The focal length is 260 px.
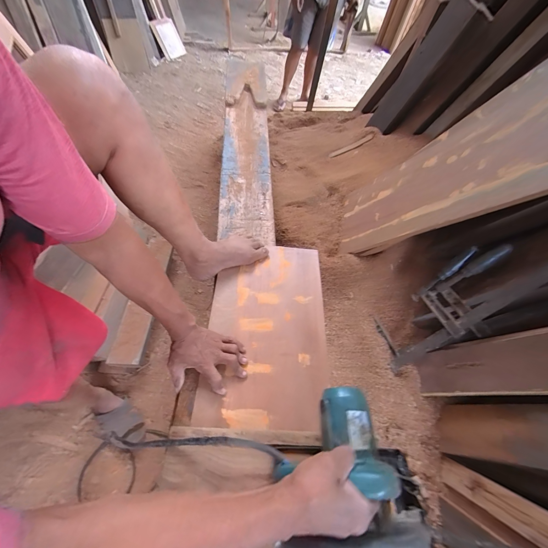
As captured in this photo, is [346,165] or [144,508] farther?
[346,165]

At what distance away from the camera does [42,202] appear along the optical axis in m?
0.267

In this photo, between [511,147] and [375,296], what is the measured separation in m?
0.523

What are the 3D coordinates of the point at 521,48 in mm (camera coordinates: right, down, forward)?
(842, -766, 871)

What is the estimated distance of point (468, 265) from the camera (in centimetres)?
68.2

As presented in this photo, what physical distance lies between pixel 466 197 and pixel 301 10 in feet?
5.402

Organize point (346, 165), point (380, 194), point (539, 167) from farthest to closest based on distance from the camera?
point (346, 165), point (380, 194), point (539, 167)

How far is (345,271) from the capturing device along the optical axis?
902 millimetres

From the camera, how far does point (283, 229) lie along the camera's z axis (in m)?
0.960

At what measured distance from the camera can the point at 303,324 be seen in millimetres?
626

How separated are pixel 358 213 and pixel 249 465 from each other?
0.849 m

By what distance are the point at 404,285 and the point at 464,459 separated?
0.509 meters

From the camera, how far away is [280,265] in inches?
28.28

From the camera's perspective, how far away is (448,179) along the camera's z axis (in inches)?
28.53

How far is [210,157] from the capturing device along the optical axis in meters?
1.784

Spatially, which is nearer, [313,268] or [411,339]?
[313,268]

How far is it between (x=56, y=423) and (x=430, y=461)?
4.351 feet

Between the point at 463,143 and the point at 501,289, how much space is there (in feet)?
1.388

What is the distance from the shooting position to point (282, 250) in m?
0.743

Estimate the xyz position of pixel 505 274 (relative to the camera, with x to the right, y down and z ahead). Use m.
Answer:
(0.569, 0.000, 0.631)

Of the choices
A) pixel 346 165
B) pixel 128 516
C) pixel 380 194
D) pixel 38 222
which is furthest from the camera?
pixel 346 165

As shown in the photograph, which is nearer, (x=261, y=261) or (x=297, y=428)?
(x=297, y=428)

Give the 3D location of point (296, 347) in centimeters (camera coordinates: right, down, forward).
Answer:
(5.3, 17.0, 58.9)
